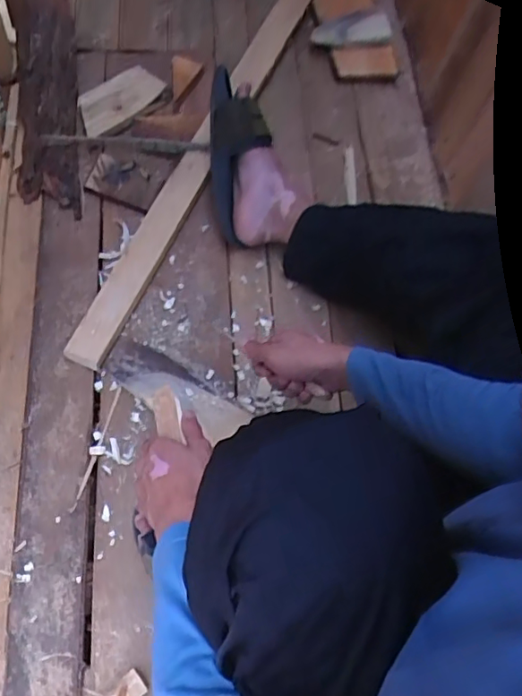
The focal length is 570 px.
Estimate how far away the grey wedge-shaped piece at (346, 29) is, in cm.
97.1
